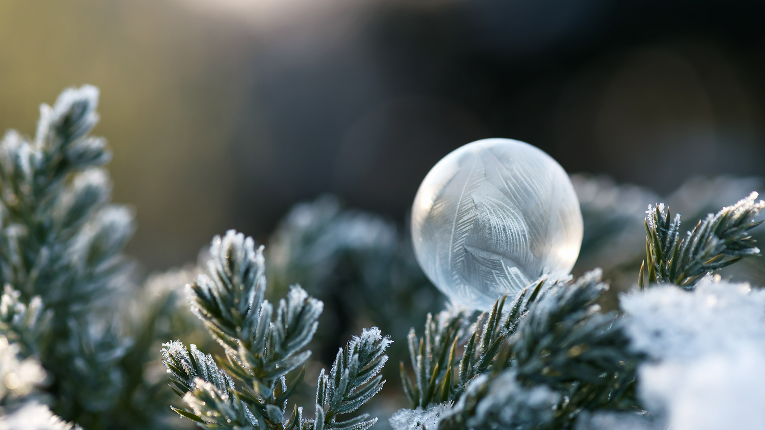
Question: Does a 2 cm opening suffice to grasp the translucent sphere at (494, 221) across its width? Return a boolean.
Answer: false

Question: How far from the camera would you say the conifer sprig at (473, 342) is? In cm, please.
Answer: 10.8 cm

